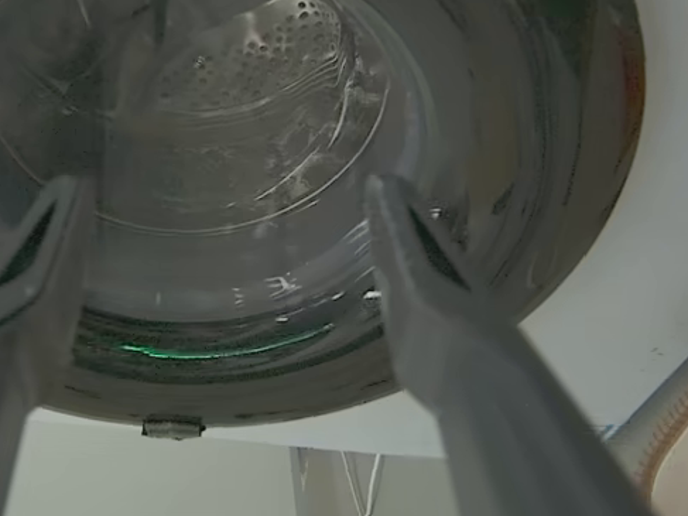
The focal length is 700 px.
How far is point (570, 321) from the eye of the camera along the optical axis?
0.585m

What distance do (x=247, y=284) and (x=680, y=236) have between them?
0.310 m

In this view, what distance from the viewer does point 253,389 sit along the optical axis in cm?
55.2

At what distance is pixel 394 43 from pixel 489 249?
150 mm

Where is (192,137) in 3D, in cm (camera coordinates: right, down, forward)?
(-10.6, -8.5, 48.0)

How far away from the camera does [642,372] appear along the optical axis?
0.649 meters

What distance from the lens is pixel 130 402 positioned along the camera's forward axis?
1.753 ft

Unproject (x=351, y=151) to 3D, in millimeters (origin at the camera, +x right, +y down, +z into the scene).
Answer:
(5, -75, 495)

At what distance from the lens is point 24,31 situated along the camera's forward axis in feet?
1.163

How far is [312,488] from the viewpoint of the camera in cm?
148.8

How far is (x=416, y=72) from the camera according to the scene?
15.23 inches

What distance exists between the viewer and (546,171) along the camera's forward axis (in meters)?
0.423

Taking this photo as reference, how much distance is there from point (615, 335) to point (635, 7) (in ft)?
1.003

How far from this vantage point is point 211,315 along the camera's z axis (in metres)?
0.546

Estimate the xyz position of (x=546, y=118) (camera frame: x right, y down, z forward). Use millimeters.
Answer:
(108, -77, 395)

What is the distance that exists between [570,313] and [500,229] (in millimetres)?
155
